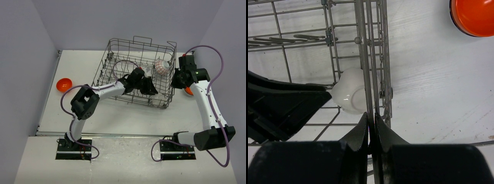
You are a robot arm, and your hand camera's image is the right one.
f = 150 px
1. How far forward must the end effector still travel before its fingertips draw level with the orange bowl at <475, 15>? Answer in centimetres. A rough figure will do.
about 18 cm
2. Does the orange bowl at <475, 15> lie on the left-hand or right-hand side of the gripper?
right
